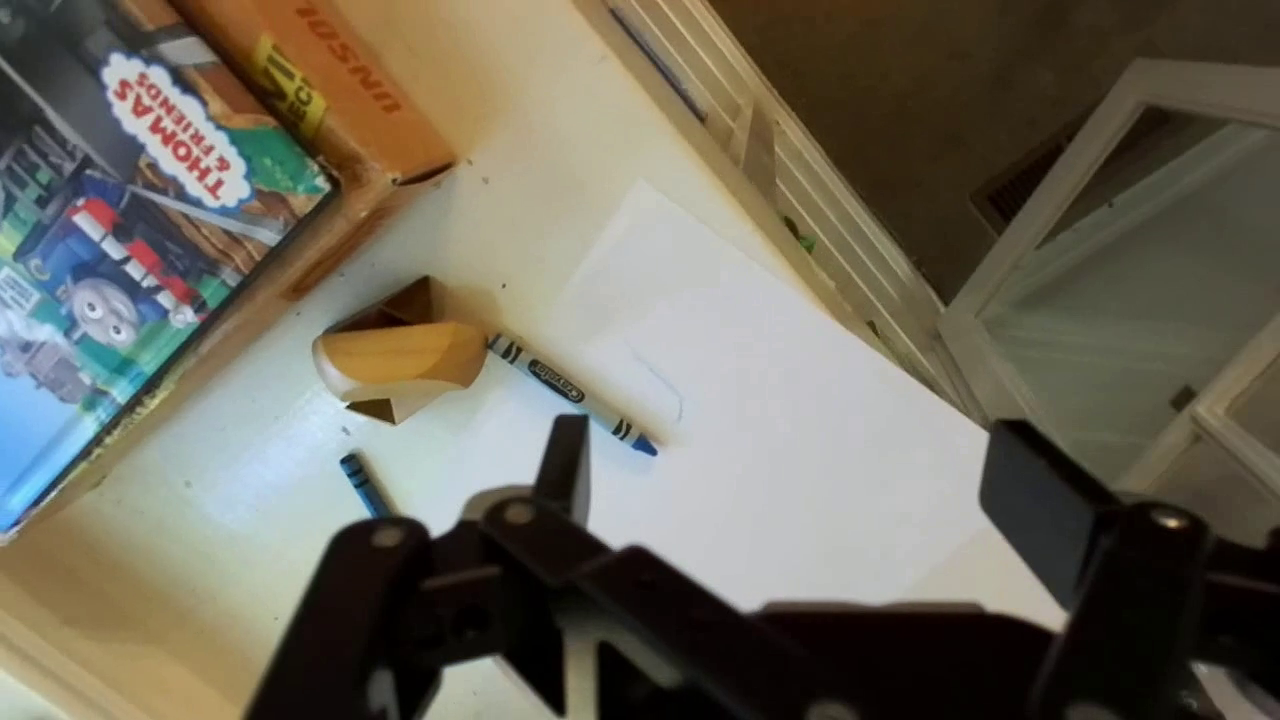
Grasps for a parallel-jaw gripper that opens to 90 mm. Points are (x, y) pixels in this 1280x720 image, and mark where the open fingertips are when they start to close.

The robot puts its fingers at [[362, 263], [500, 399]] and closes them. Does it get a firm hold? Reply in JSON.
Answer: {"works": false, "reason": "blocked"}

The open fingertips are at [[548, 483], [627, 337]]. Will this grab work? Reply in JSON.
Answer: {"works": false, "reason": "slips"}

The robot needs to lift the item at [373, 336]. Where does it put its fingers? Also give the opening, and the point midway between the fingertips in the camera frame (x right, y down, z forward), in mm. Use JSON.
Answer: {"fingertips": [[422, 429], [490, 307]], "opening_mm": 73, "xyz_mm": [-84, 4, 323]}

